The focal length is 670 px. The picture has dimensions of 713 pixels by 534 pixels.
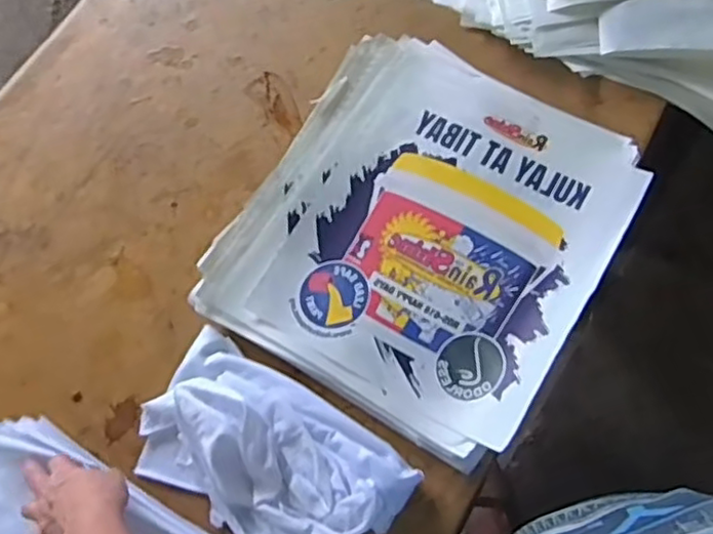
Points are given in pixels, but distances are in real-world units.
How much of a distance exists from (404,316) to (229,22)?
472 mm

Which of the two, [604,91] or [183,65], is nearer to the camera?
[604,91]

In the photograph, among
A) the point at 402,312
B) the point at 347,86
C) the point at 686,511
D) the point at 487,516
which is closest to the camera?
the point at 686,511

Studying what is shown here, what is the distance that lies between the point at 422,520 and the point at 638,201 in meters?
0.41

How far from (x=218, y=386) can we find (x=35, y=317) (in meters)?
0.23

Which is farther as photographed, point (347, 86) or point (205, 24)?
point (205, 24)

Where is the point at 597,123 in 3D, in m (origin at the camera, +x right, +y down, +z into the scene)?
(0.292, -0.175, 0.784)

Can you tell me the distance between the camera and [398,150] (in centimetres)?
79.3

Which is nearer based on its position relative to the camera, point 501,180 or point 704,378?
point 501,180

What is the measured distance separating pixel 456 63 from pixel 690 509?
1.981ft

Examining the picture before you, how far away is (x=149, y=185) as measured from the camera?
0.85 meters

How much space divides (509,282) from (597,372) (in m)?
0.71

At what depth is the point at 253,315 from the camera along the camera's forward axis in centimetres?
75.2

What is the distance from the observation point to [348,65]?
82.8 cm

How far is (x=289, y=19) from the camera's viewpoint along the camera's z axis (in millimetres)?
895

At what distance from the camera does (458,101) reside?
803mm

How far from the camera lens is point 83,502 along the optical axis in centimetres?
61.1

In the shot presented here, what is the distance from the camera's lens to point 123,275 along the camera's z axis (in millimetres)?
809

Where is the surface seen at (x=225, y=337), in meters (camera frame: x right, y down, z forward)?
(-0.140, 0.077, 0.762)

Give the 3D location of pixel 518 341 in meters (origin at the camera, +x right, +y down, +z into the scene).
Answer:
(0.169, 0.078, 0.688)

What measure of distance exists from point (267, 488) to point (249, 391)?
9.8 cm

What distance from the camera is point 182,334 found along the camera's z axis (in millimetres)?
781

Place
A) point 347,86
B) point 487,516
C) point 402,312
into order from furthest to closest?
point 487,516 → point 347,86 → point 402,312
